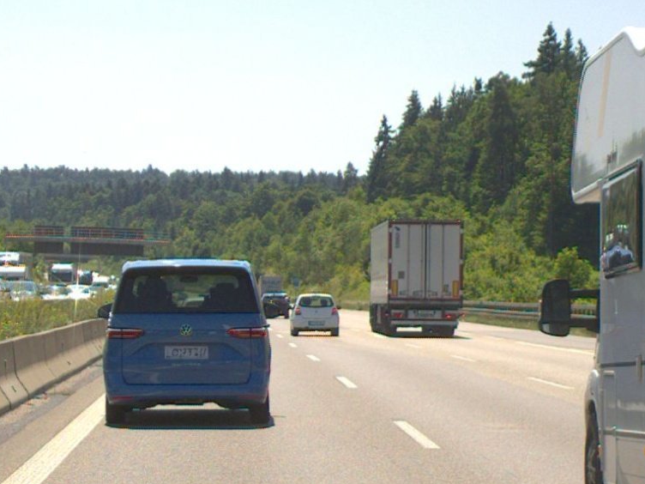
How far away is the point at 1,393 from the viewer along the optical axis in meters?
33.1

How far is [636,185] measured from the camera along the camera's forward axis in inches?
698

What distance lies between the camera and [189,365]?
3133cm

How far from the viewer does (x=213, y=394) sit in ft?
102

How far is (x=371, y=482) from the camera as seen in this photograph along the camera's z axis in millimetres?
22585

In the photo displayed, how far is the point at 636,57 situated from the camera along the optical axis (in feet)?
58.1

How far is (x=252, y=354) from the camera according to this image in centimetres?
3136
